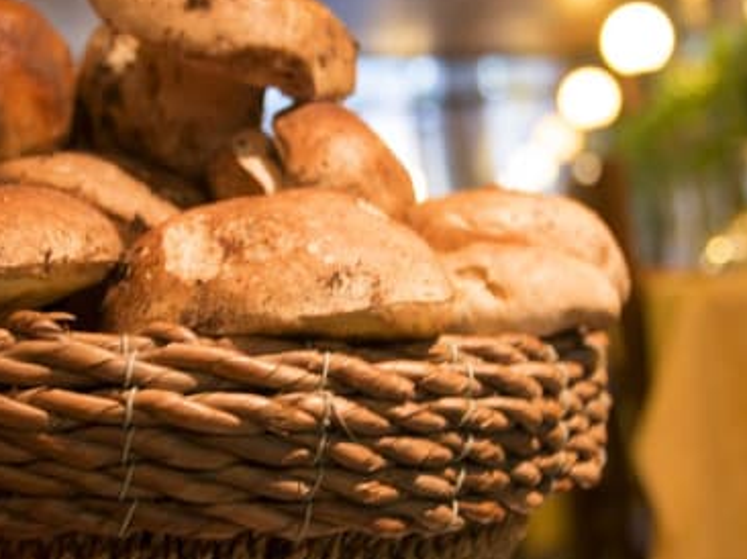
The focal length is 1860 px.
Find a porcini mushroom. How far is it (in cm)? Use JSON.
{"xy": [205, 49], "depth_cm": 60.6}
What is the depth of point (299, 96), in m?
0.65
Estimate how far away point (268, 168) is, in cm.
62.4
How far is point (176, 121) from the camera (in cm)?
65.2
